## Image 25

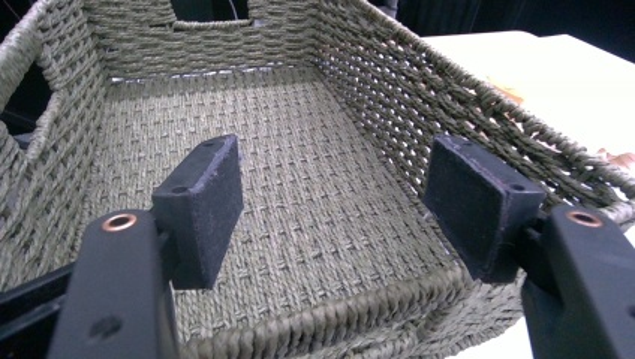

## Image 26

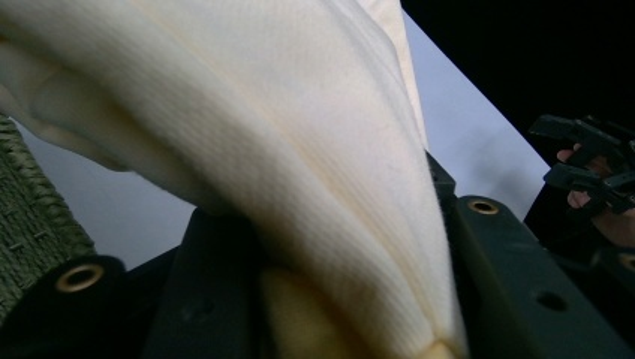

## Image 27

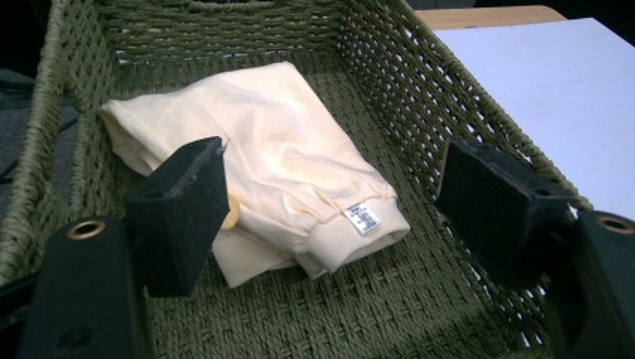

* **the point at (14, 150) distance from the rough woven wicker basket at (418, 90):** 1251 mm.
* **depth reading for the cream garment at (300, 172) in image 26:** 63 mm.
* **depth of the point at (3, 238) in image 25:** 148 mm.
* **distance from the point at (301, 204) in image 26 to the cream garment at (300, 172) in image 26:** 6 mm.
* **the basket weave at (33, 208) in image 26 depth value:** 204 mm.
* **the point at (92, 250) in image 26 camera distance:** 207 mm.
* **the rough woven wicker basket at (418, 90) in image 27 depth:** 273 mm.
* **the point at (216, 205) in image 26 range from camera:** 73 mm.
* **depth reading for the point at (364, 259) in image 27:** 254 mm.
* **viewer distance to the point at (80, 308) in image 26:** 54 mm.
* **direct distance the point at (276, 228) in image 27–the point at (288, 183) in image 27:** 43 mm.
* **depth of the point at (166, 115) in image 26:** 62 mm.
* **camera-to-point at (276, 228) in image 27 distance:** 195 mm.
